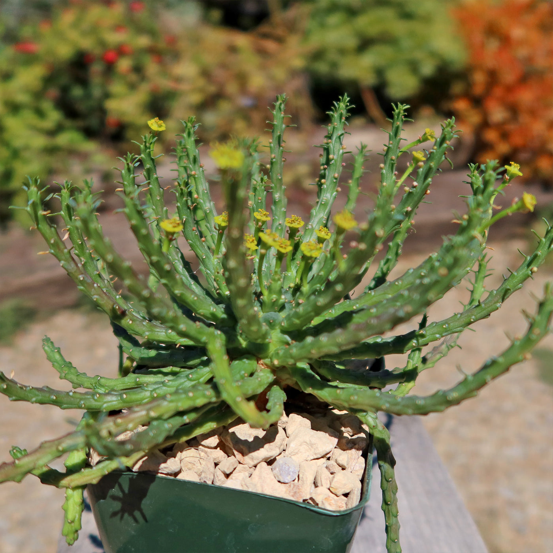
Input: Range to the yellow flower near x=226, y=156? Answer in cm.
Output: About 23.0 cm
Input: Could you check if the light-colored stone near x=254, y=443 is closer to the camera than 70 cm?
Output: Yes
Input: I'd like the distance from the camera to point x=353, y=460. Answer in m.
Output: About 0.296 m
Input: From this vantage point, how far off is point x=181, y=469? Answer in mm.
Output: About 289 mm
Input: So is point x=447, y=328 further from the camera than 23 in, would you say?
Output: No
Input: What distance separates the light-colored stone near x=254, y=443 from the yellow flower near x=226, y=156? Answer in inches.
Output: About 4.5 in
